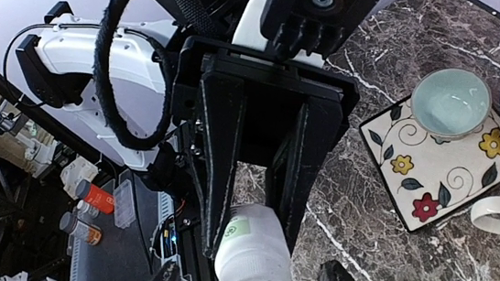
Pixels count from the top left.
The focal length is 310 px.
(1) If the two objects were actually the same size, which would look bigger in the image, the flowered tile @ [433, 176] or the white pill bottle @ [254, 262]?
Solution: The white pill bottle.
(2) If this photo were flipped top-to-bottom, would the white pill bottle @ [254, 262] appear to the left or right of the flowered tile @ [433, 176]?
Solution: Left.
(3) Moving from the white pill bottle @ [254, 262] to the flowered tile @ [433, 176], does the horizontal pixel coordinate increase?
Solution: Yes.
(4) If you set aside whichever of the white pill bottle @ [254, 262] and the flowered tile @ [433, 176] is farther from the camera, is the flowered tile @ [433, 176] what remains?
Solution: No.
